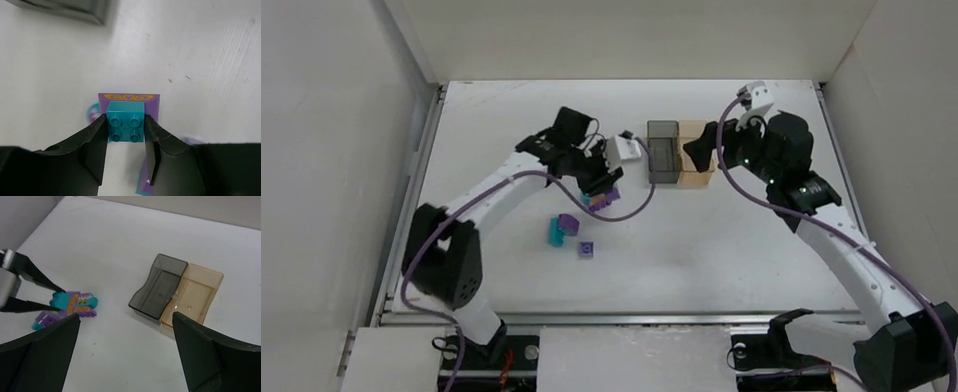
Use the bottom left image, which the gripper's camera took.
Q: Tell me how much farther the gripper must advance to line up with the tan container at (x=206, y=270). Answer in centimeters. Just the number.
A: 19.5
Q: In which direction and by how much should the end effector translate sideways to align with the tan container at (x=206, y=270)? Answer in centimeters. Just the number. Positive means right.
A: +17.7
